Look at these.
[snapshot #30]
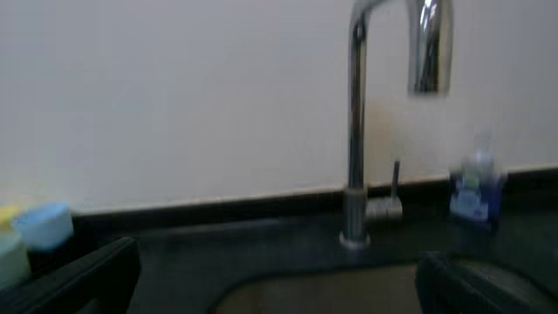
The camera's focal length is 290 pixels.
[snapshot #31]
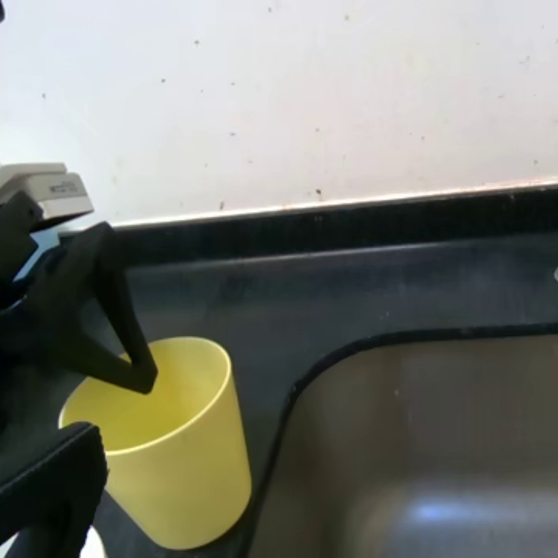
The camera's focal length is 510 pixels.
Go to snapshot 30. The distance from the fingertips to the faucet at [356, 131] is 350 millimetres.
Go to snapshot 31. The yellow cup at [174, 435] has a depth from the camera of 209 millimetres.
